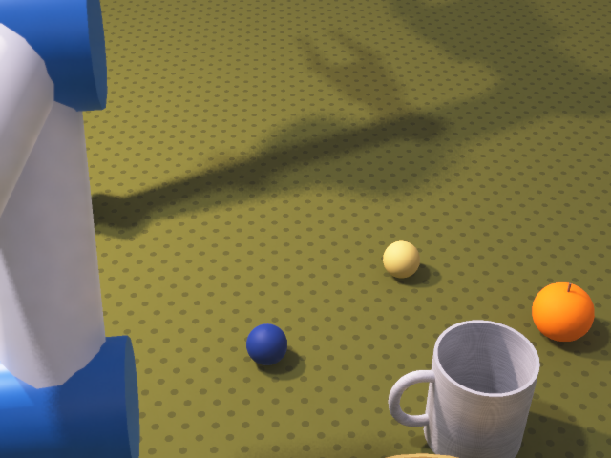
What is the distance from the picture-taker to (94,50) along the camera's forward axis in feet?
1.667

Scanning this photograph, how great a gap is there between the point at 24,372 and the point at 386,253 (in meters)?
0.491

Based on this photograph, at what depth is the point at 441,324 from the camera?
0.906m

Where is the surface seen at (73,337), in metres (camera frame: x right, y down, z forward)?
(-0.140, 0.065, 0.536)

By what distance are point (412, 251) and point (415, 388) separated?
0.164m

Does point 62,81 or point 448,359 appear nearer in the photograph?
point 62,81

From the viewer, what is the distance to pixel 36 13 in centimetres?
48.5

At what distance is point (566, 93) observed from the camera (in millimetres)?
1283

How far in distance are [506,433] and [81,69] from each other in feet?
1.507

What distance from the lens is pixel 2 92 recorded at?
45.8 cm

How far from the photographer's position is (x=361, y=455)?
2.548ft

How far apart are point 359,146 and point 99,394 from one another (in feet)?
2.278

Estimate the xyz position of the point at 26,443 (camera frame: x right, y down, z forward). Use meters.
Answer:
(-0.167, 0.128, 0.529)

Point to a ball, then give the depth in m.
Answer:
(266,344), 0.834 m

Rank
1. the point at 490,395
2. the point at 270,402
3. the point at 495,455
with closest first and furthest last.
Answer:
the point at 490,395, the point at 495,455, the point at 270,402

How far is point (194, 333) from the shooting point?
0.893 m

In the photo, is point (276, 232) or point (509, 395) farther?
point (276, 232)

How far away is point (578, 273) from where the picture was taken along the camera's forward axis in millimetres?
970
